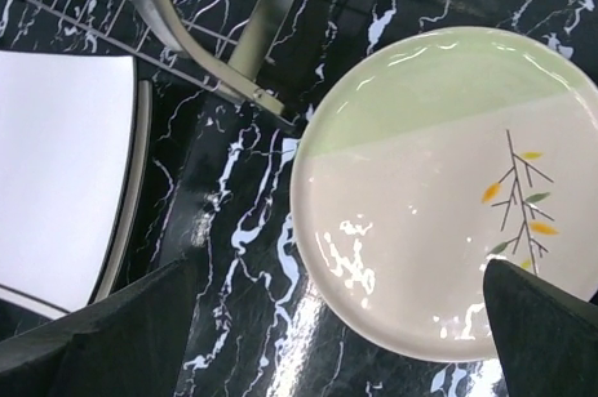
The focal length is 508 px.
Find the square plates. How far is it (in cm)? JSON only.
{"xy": [37, 175], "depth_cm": 43.7}
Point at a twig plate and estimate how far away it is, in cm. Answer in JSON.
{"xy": [461, 187], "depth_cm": 31.7}
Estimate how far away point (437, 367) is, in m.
0.32
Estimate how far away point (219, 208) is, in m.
0.40
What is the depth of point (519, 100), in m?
0.31
